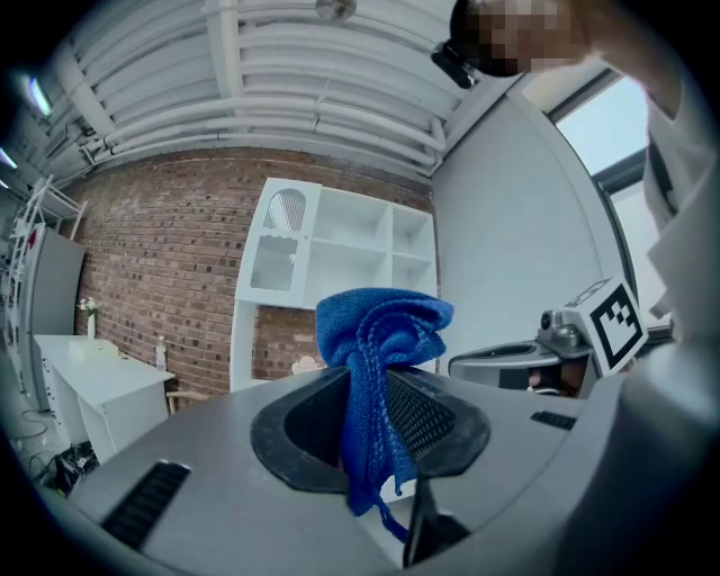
Q: Is it the spot at pixel 268,379 or the spot at pixel 302,412 that's farther from the camera?
A: spot at pixel 268,379
Q: What's the distance from my viewpoint to the cloth at 377,371? Report lengths in centimeters. Round it. Digits only.
A: 10
Q: is the spot at pixel 249,222 closer than 75cm to the camera
A: no
Q: Depth order question: does the spot at pixel 339,235 come after the spot at pixel 341,402 going away from the camera?
A: yes
Q: Estimate how far the spot at pixel 341,402 lies from the cloth at 377,371 in the physical scene. Report lengths in centimeters. Round it. Digits only.
A: 3
